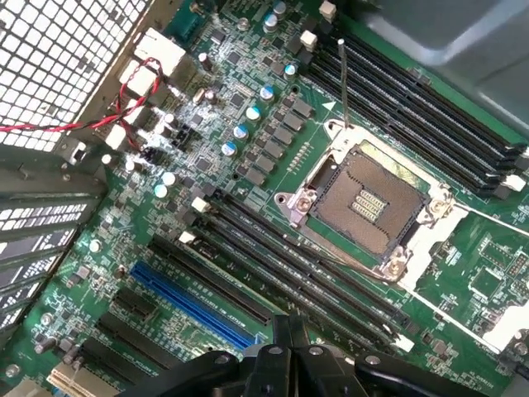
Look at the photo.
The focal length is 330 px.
What's the range from the camera to the empty CPU socket?
a. 7.9 cm b. 12.8 cm c. 20.8 cm
Answer:
c
Width of the empty CPU socket please.
a. 4.3 cm b. 6.1 cm
Answer:
b
